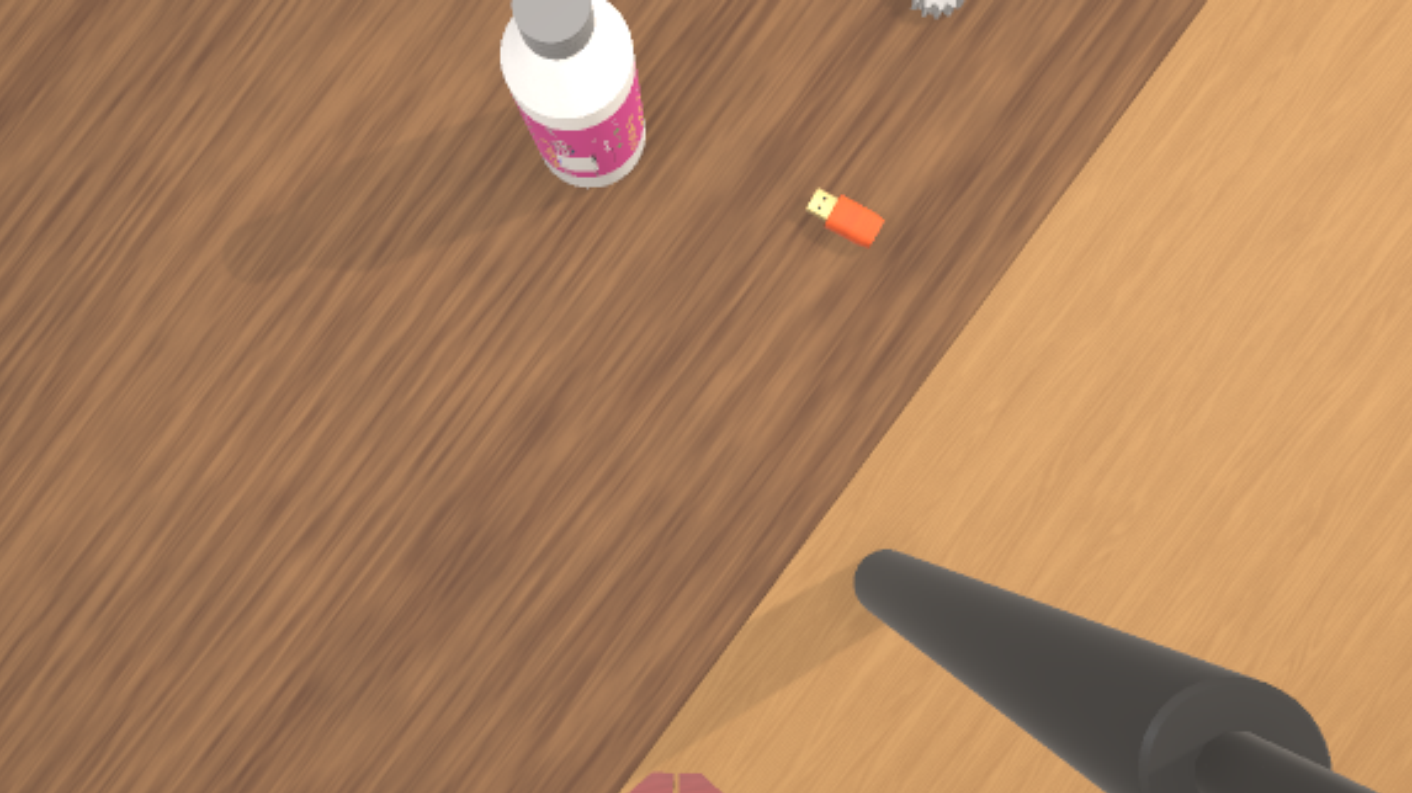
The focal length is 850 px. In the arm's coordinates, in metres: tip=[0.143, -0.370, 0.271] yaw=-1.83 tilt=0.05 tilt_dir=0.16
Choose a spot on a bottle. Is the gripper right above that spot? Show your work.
Bottle: at (575, 87)
Where the gripper would land: (690, 586)
Offset right in the image ≈ -0.049 m
Offset up in the image ≈ 0.213 m
Image right, in the arm's axes = (cos(yaw), sin(yaw)) = (cos(-1.83), sin(-1.83)) = (-0.256, -0.967)
Image up, in the arm's axes = (-sin(yaw), cos(yaw)) = (0.967, -0.256)
Move = offset right × image right + offset up × image up = -0.049 × (-0.256, -0.967) + 0.213 × (0.967, -0.256) = (0.219, -0.007) m
Target = tip + move = (0.143, -0.370) + (0.219, -0.007) = (0.362, -0.377) m
Length of the move = √(0.219² + (-0.007)²) = 0.219 m
Lined up (within 0.02 m)? 0.219 ≥ 0.02, so no
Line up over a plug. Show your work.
Plug: at (846, 217)
Where the gripper would land: (690, 586)
Offset right in the image ≈ 0.076 m
Offset up in the image ≈ 0.187 m
Image right, in the arm's axes = (cos(yaw), sin(yaw)) = (cos(-1.83), sin(-1.83)) = (-0.256, -0.967)
Image up, in the arm's axes = (-sin(yaw), cos(yaw)) = (0.967, -0.256)
Move = offset right × image right + offset up × image up = 0.076 × (-0.256, -0.967) + 0.187 × (0.967, -0.256) = (0.161, -0.121) m
Target = tip + move = (0.143, -0.370) + (0.161, -0.121) = (0.304, -0.491) m
Length of the move = √(0.161² + (-0.121)²) = 0.201 m
Already lined up (within 0.02 m)? 0.201 ≥ 0.02, so no
